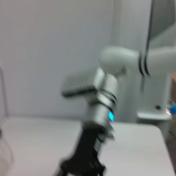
<question>What's the spatial distance between the surface at column 45, row 8 and the surface at column 133, row 108 (mm)?</question>
<answer>518 millimetres</answer>
<question>Who's farther from the camera here, the surface at column 45, row 8 or the surface at column 133, row 108?</question>
<answer>the surface at column 133, row 108</answer>
<question>Would you say the surface at column 20, row 103 lies more than 370 millimetres from where the camera is? Reply YES or NO.</question>
<answer>YES</answer>
<question>Is the surface at column 20, row 134 out past 1000 millimetres from the camera? Reply YES or NO.</question>
<answer>NO</answer>
<question>is the surface at column 19, row 131 more distant from the lens than the surface at column 138, row 90
Reply YES or NO.</question>
<answer>NO</answer>
<question>distance the surface at column 19, row 131 and the surface at column 90, row 61
(Unit: mm)</question>
<answer>334 millimetres</answer>
<question>The surface at column 20, row 103 and the surface at column 138, row 90: distance (mm)?</question>
<answer>478 millimetres</answer>
<question>what is distance of the surface at column 90, row 61 to the camera
(Unit: mm)</question>
<answer>773 millimetres</answer>
